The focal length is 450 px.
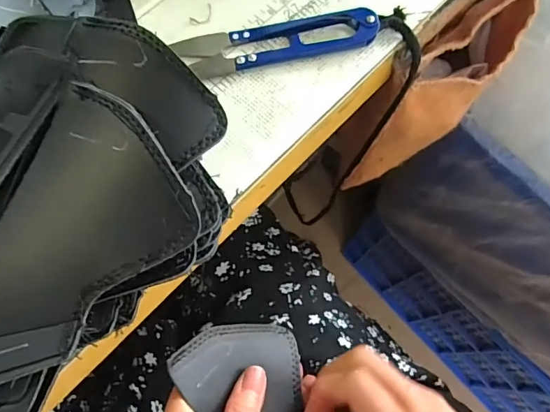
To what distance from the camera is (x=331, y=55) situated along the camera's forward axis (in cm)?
23.8

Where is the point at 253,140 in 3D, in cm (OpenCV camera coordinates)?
(-1.1, -3.2, 22.1)

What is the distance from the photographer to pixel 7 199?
0.169 m

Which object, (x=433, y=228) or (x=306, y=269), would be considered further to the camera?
(x=433, y=228)

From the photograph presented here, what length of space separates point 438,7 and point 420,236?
0.449m

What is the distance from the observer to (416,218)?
0.630 meters

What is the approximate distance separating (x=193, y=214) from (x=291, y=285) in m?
0.215

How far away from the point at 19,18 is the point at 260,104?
12.7 centimetres

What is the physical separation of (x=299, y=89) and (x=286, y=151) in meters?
0.036

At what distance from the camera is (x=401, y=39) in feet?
0.798

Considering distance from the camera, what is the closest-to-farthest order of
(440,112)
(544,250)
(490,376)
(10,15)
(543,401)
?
(10,15), (440,112), (544,250), (543,401), (490,376)

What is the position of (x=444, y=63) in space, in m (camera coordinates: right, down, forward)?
(0.143, -0.121, 0.388)

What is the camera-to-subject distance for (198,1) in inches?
9.76

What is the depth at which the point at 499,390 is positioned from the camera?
90.1cm

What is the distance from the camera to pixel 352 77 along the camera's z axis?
0.234 m

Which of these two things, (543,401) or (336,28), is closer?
(336,28)

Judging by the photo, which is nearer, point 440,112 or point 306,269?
point 440,112

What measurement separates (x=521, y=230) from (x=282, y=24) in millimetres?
366

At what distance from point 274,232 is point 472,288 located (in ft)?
1.229

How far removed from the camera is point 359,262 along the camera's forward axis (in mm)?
993

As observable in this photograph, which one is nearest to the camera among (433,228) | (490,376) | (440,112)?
(440,112)

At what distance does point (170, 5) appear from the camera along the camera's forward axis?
24.6cm

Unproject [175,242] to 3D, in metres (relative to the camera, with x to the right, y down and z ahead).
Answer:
(-0.037, 0.013, 0.164)
